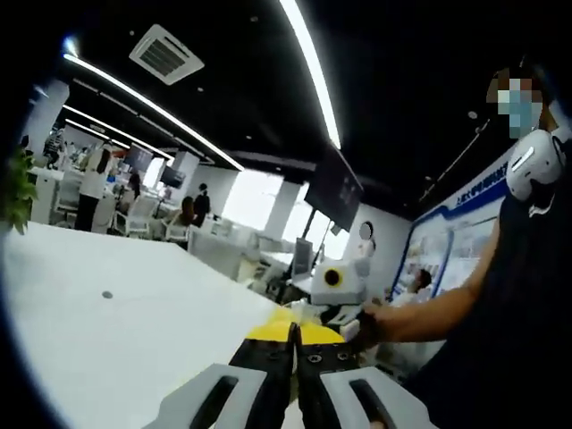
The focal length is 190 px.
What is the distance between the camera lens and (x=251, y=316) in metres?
0.651

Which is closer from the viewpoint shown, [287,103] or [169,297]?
[169,297]

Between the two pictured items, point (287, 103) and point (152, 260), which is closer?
point (152, 260)

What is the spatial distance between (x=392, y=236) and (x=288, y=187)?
2964 mm

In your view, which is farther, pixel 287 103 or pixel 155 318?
pixel 287 103

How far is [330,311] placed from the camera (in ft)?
0.838

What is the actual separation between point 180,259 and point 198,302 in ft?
1.471

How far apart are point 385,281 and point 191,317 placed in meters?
4.101

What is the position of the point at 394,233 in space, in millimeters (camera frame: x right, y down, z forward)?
(2291, 40, 3966)

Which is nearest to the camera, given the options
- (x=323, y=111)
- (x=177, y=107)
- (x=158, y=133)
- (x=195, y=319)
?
(x=195, y=319)

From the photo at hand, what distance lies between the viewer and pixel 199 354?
33.9 cm

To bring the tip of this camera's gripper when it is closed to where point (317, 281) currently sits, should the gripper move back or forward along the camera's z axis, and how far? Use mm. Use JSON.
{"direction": "forward", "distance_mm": 141}

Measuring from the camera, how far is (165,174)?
8.759 feet

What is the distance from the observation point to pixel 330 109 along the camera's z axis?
1.666 m

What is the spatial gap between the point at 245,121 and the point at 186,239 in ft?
7.823

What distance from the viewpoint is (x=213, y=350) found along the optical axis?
1.236 ft

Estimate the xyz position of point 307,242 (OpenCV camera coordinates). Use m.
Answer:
(0.073, 0.065, 1.142)

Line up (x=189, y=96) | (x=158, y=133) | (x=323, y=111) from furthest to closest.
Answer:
(x=158, y=133) > (x=189, y=96) > (x=323, y=111)

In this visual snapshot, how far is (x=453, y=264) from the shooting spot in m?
1.507

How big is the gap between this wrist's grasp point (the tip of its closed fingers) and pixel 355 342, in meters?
0.265

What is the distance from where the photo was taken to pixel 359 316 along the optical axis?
0.241m

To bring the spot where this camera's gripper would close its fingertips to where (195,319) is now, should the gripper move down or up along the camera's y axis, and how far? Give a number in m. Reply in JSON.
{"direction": "down", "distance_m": 0.216}

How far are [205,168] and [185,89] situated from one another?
12.597 ft

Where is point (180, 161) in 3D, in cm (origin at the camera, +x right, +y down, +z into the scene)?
(-359.3, -219.5, 477.2)

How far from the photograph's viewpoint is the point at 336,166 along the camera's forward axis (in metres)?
0.930

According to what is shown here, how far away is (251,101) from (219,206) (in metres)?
3.581

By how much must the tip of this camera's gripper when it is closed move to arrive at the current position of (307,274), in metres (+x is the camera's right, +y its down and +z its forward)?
(0.078, 0.216, 1.031)
